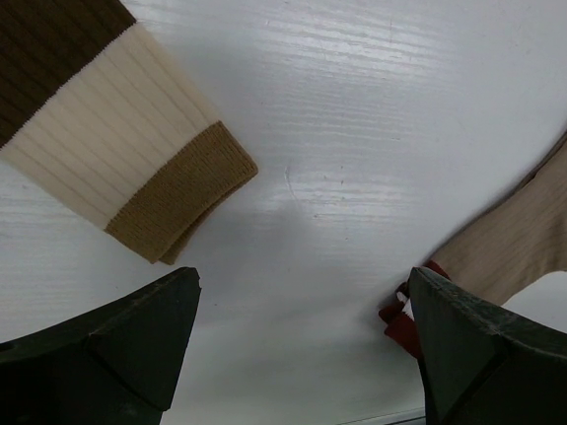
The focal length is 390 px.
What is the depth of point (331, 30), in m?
0.18
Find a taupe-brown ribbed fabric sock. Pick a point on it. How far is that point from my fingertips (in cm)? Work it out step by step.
Where the fingertips would meet: at (303, 274), depth ≈ 14.9 cm
Taupe-brown ribbed fabric sock: at (106, 123), depth ≈ 15.6 cm
Forward = object depth - fingertip depth = 15.6 - 14.9 = 0.7 cm
Right of the fingertips ≈ -8.1 cm
Down from the fingertips ≈ -6.1 cm
Distance = sqrt(forward^2 + right^2 + down^2) = sqrt(0.7^2 + (-8.1)^2 + (-6.1)^2) = 10.2 cm
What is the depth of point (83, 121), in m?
0.15
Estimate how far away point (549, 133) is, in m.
0.25
